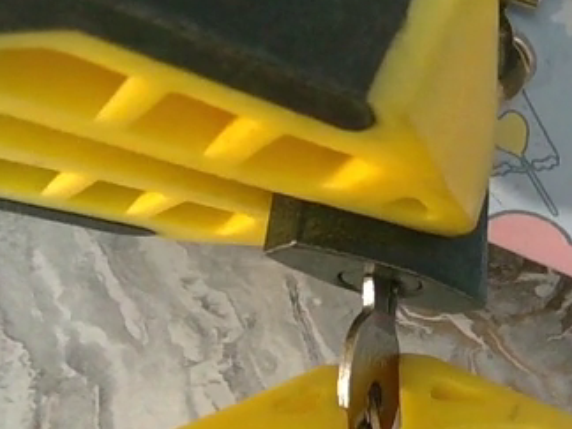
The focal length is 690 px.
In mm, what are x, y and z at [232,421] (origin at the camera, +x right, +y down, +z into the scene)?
(-6, 22, 78)

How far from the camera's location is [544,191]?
11.8 centimetres

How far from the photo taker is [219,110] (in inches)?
2.54

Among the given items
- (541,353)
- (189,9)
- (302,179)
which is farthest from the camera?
(541,353)

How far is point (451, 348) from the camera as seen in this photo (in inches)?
5.82

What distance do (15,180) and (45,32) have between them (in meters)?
0.04

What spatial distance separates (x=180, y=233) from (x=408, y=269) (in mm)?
33

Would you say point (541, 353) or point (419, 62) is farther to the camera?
point (541, 353)

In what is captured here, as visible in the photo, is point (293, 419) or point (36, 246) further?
point (36, 246)

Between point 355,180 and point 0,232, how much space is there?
0.12 metres

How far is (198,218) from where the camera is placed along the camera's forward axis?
0.311ft

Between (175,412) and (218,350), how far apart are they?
1.4 centimetres

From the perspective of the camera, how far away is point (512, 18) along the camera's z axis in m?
0.10

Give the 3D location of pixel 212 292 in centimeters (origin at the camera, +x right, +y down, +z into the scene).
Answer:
(-1.5, 1.6, 15.5)

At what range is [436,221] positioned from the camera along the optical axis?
0.08 metres

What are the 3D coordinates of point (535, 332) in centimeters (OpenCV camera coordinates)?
(5.5, 2.6, 14.9)

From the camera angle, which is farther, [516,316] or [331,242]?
[516,316]

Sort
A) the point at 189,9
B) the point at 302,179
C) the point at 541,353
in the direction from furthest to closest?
the point at 541,353 > the point at 302,179 > the point at 189,9

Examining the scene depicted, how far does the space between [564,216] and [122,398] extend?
0.299ft

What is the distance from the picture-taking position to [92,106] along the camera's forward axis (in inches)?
2.46

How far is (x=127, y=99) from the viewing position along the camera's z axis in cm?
6.0

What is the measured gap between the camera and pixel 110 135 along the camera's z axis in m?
0.07
